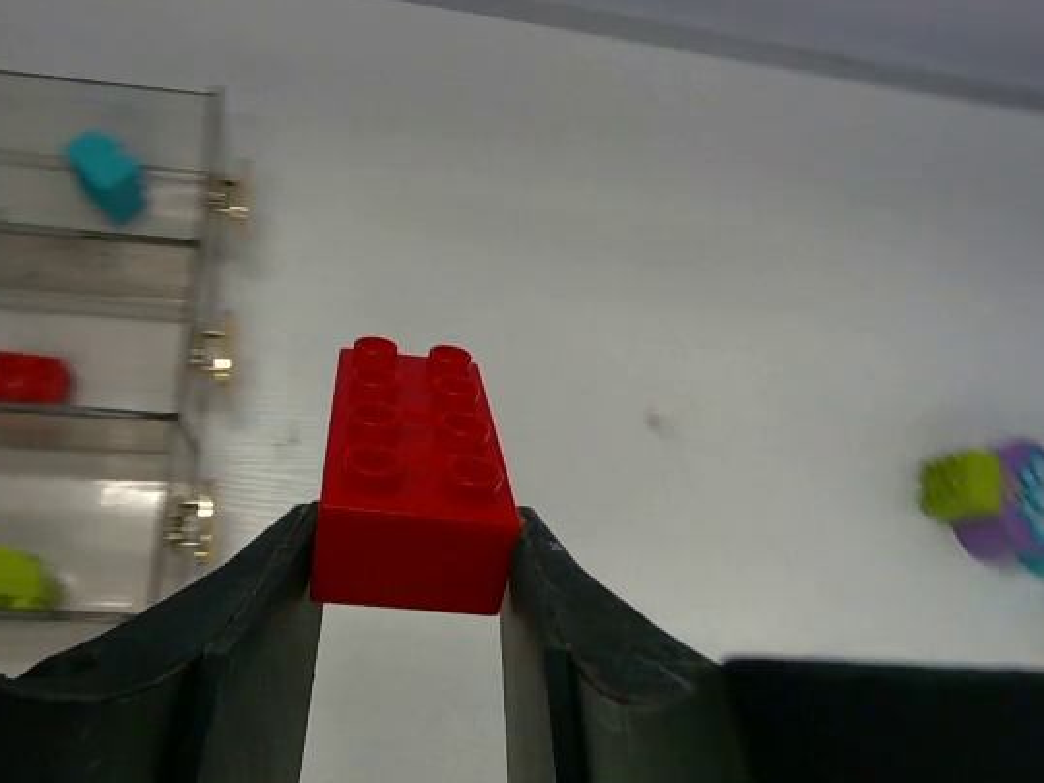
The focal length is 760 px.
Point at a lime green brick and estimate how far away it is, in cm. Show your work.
Position in the image: (959, 485)
Edges: (961, 452), (961, 520)
Size in pixels = 520 - 452 = 68 px
Real size: about 3.7 cm
Distance = focal length * real size / size in pixels = 760 * 3.7 / 68 = 41.4 cm
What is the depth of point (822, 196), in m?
0.47
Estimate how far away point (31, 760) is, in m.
0.05
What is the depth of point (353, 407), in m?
0.14
